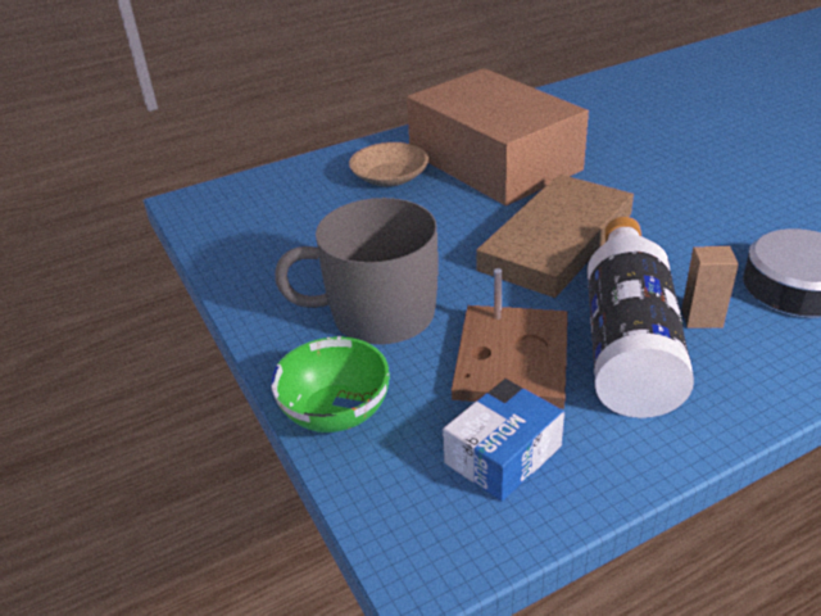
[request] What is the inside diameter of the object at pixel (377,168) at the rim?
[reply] 3 inches.
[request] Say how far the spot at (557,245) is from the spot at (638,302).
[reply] 6 inches.
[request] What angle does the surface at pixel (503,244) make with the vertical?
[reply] 90 degrees.
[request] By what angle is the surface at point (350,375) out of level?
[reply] 45 degrees.
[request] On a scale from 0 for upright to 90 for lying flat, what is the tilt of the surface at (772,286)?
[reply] 1 degree.
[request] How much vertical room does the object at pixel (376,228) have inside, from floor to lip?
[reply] 3 inches.
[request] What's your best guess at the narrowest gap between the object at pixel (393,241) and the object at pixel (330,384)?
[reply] 1 inch.
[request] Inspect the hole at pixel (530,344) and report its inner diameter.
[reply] 1 inch.
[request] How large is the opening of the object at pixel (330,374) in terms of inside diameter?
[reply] 3 inches.
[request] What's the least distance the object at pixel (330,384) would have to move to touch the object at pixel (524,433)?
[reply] 2 inches.
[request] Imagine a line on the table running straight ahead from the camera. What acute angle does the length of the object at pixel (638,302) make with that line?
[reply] 10 degrees.
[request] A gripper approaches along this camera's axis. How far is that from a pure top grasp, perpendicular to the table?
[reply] 52 degrees.
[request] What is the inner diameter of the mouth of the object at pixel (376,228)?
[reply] 4 inches.
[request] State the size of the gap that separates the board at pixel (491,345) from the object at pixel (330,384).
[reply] 2 inches.
